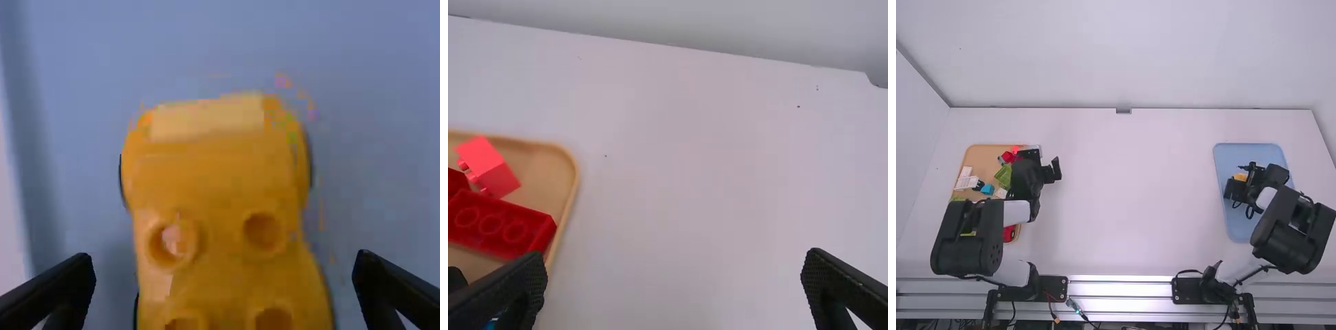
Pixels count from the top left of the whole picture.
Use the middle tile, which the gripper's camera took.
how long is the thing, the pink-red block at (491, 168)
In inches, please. I'd say 1.8 in.
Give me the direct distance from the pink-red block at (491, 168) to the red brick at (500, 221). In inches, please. ~1.5 in
